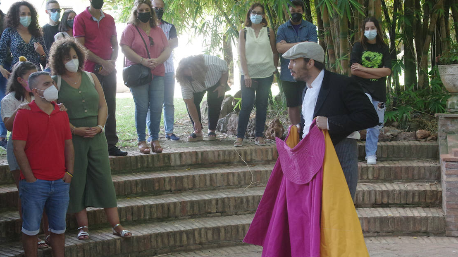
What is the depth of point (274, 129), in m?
7.28
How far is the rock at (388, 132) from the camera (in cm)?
709.0
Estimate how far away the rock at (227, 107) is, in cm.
850.0
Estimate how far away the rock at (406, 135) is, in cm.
704.3
